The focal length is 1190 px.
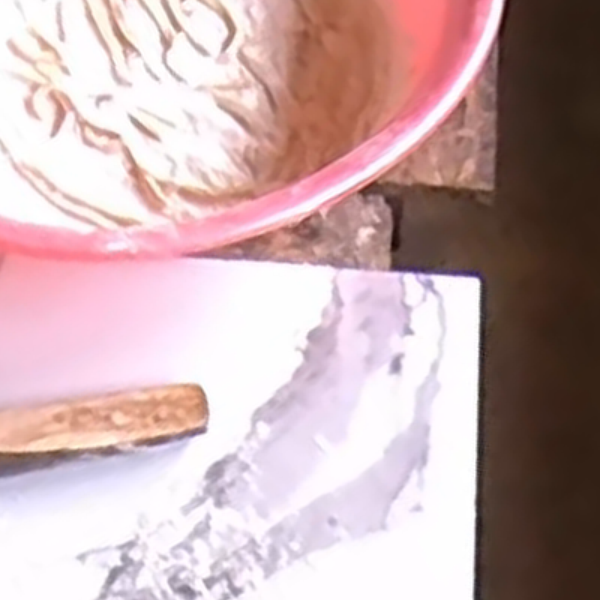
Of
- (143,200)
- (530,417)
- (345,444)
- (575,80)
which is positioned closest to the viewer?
(345,444)

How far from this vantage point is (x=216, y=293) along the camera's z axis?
27.84 inches

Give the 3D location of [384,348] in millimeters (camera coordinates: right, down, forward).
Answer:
(48, 28, 691)

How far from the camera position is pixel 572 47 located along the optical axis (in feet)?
6.56

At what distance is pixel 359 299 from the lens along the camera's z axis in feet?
2.31

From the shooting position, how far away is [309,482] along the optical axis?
65.1 cm

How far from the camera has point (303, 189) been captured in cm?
62.1

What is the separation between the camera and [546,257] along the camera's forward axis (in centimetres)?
163.0

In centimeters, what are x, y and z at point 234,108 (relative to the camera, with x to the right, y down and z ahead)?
(-4.3, -12.6, 78.0)

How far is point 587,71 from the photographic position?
198.6 centimetres

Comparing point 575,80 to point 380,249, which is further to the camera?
point 575,80

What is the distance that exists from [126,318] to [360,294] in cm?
13.9

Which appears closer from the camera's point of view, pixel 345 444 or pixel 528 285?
pixel 345 444

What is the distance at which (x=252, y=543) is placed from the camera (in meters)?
0.64

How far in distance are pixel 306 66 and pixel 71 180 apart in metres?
0.18

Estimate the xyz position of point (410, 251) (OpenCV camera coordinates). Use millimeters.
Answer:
(152, -68, 1670)

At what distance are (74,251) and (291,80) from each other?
0.25m

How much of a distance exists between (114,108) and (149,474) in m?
0.26

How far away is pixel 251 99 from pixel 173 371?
20.4 centimetres

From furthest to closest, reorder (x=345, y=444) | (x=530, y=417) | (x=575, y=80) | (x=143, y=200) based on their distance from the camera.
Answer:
(x=575, y=80)
(x=530, y=417)
(x=143, y=200)
(x=345, y=444)

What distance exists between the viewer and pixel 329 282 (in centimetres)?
71.2

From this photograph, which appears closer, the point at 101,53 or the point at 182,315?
the point at 182,315

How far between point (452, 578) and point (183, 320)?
20.9 cm
